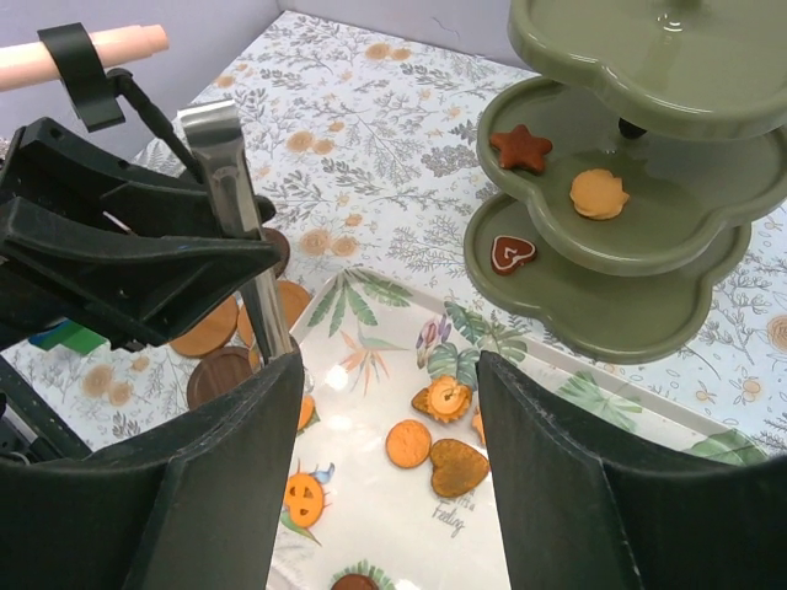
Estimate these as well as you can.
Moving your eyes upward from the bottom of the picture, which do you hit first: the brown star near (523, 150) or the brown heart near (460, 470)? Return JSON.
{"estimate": "the brown heart"}
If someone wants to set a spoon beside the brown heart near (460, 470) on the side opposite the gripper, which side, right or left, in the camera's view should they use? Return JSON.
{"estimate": "right"}
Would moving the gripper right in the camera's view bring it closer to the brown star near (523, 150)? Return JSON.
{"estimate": "yes"}
